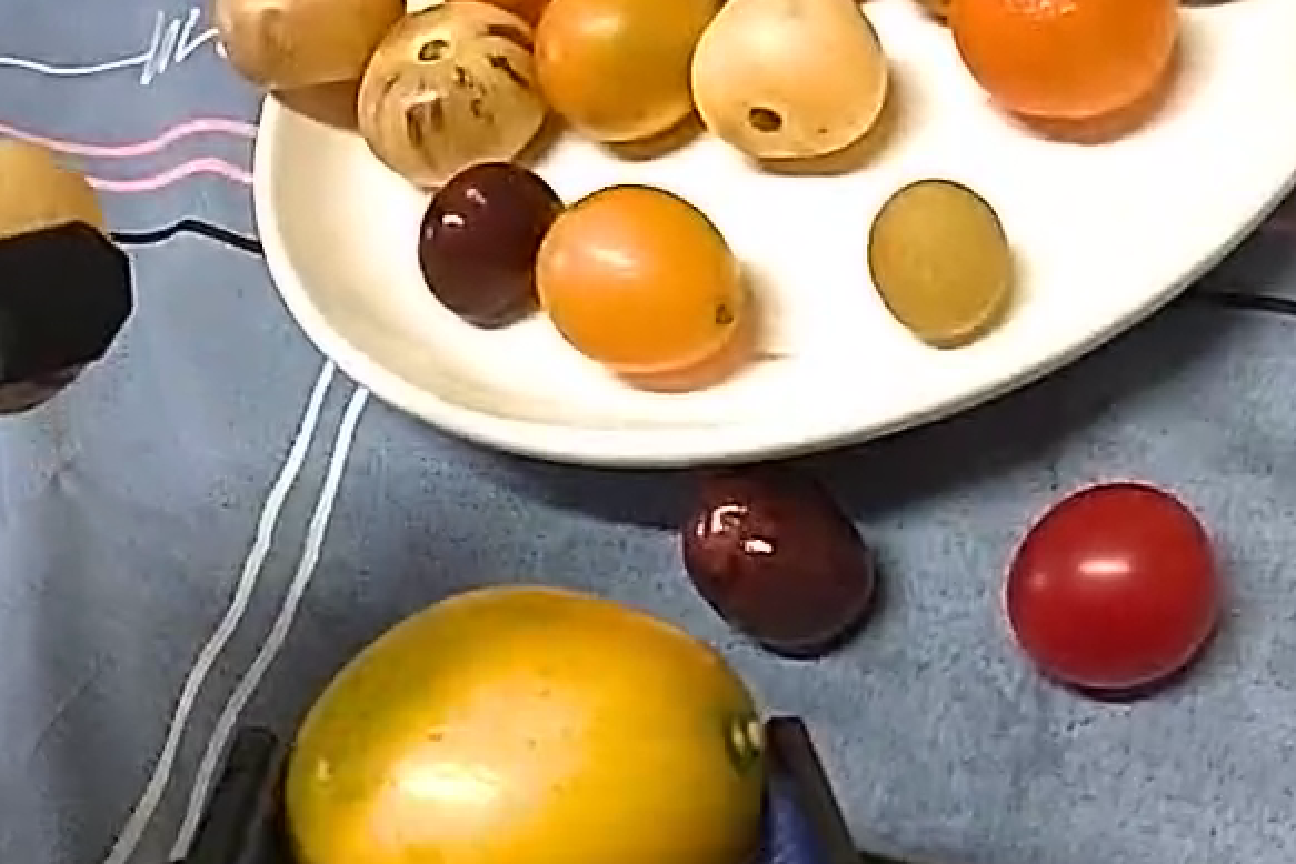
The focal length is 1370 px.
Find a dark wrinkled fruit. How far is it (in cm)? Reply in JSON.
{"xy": [774, 554], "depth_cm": 20.9}
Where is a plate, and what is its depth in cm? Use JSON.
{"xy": [1108, 223], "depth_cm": 23.2}
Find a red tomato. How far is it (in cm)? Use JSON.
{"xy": [1108, 594], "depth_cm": 18.0}
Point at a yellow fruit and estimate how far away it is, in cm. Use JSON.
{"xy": [527, 785], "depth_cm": 9.8}
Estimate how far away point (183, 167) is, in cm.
37.9
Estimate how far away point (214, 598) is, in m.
0.288
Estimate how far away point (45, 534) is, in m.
0.318
